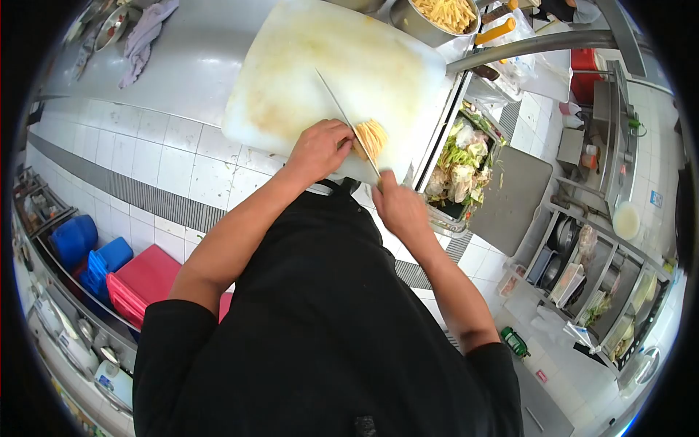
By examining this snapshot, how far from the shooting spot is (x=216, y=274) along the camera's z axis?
26.1 cm

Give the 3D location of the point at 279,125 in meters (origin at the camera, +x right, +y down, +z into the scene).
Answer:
(-0.139, -0.176, 0.380)

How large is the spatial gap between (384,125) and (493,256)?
6.453ft

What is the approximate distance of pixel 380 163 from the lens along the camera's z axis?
0.433 meters

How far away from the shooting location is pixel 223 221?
291 mm

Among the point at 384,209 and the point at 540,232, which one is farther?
the point at 540,232

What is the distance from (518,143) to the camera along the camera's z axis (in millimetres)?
1419

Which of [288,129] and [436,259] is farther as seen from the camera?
[288,129]

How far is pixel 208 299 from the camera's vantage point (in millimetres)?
221

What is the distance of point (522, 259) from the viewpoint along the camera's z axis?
1926mm

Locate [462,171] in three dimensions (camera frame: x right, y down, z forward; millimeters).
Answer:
(378, -165, 697)

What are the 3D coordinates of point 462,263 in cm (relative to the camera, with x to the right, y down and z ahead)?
(94.2, 38.4, 173.2)

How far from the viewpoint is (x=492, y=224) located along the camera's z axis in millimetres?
678

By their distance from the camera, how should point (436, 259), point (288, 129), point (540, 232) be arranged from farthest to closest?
point (540, 232) > point (288, 129) > point (436, 259)

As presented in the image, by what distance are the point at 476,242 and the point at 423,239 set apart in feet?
5.447

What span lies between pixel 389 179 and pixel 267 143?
0.242m

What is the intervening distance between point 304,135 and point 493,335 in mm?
453

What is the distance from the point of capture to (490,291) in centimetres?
212.0

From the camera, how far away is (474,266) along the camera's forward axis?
1.777 meters

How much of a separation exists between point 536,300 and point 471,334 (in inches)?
82.02

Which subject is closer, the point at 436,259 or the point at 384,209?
the point at 436,259

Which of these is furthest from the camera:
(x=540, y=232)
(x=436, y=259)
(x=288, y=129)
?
(x=540, y=232)

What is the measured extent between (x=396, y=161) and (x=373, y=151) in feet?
0.188
